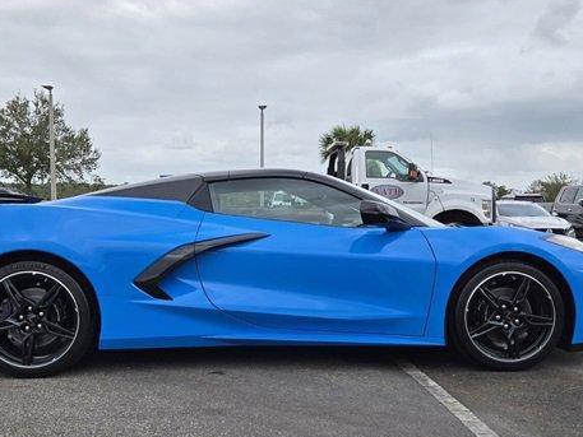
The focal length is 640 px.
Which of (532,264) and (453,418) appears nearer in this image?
(453,418)

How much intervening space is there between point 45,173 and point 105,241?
3268 cm

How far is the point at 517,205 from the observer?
1452 cm

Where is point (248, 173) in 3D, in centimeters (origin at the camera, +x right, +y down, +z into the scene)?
(-28, -28, 413)

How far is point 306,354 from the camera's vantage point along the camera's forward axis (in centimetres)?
423

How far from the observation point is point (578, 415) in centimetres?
322

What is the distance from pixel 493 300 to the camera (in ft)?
13.0

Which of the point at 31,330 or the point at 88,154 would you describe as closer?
the point at 31,330

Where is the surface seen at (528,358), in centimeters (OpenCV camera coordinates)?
(144, 85, 395)

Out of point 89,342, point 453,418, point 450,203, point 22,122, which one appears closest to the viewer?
point 453,418

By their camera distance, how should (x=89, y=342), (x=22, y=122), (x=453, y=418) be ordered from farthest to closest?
(x=22, y=122), (x=89, y=342), (x=453, y=418)

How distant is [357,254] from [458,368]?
0.98m

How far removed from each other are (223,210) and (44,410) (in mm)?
1568

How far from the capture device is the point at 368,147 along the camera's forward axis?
1154cm

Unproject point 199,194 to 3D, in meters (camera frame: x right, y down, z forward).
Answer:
(-0.57, -0.15, 4.00)

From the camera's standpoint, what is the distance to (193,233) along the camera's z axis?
3.80 metres

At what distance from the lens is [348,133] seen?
29.6 meters

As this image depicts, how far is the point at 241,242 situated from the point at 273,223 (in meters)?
0.24

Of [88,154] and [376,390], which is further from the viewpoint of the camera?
[88,154]

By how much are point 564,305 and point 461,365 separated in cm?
72

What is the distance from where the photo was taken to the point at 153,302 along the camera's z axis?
146 inches

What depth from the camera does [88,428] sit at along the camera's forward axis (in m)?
2.80

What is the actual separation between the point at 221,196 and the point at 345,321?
108 centimetres
